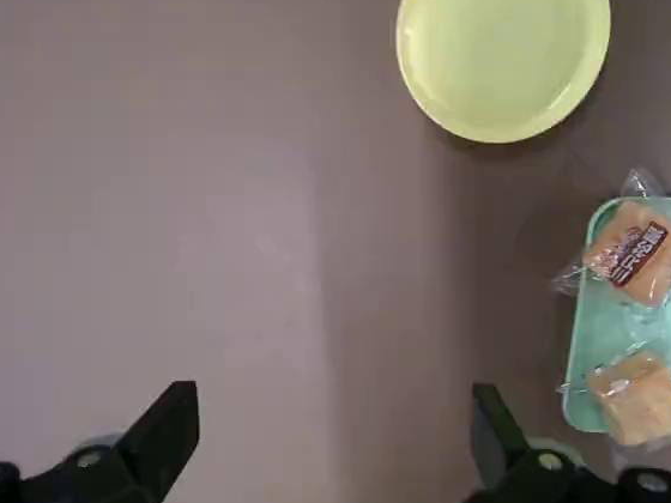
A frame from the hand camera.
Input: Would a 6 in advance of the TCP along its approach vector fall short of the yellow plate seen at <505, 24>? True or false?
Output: True
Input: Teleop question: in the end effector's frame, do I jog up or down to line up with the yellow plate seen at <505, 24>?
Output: Go up.
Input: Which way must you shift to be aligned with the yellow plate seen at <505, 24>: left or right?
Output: Right, no doubt.
